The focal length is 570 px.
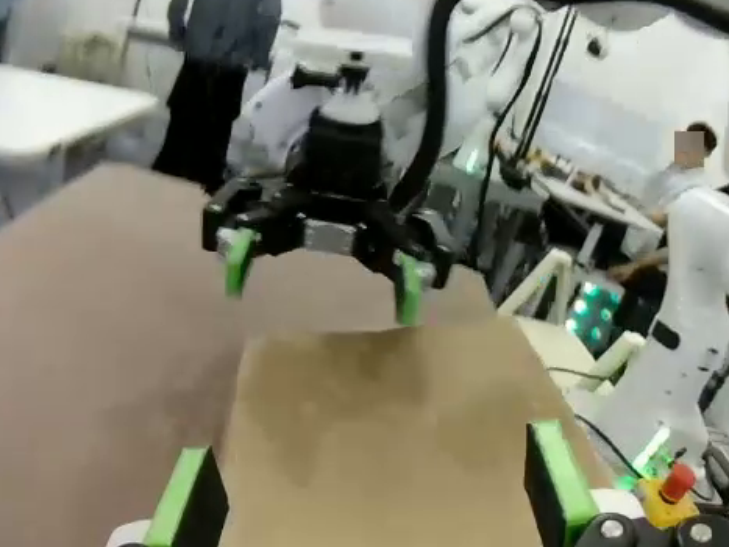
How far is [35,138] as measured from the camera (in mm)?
772

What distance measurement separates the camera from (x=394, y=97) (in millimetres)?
379

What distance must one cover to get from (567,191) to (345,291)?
5.692 feet

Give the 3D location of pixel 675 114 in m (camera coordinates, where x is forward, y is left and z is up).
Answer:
(3.057, -1.926, 0.991)

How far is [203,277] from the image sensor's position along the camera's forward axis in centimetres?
57.9

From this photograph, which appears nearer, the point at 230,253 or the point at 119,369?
the point at 230,253

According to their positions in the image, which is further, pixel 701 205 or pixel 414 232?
pixel 701 205

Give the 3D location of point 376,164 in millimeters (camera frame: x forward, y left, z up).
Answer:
(371, -8, 72)

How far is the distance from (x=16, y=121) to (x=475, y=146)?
5.855 ft

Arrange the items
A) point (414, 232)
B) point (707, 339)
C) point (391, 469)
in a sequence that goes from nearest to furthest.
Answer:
point (391, 469) → point (414, 232) → point (707, 339)

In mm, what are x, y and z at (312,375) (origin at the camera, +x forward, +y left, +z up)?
(331, 31, -61)

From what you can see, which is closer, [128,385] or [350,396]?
[350,396]

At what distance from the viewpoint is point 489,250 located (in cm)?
260.7

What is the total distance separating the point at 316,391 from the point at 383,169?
0.155 metres

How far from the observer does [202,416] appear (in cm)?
39.6

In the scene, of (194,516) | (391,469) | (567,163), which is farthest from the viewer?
(567,163)

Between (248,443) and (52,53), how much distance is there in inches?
162.29

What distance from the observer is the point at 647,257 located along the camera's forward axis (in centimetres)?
224.5

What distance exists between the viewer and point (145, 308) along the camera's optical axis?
0.491m

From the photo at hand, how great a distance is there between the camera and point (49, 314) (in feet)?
1.410

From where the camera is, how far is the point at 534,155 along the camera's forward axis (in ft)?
8.000

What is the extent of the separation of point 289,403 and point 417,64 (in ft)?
0.775

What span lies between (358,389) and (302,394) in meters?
0.033
